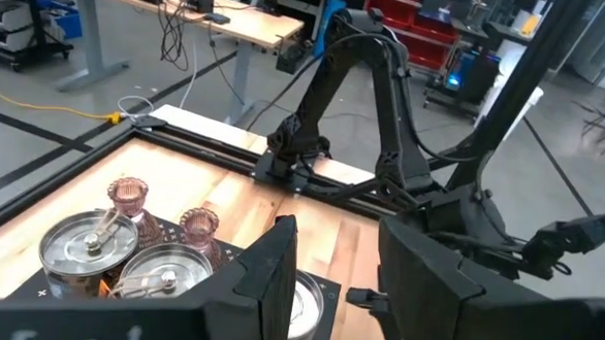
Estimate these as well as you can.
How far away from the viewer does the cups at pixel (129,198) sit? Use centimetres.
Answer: It's roughly 34.1cm from the lens.
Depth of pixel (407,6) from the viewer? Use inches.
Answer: Looks like 194.4in.
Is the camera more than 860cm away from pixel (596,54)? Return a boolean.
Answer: false
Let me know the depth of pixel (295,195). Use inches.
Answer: It's about 30.0in away.
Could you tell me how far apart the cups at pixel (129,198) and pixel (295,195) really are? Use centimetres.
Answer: Close to 45.2cm.
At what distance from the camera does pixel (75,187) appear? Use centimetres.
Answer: Somewhere near 65.3cm.
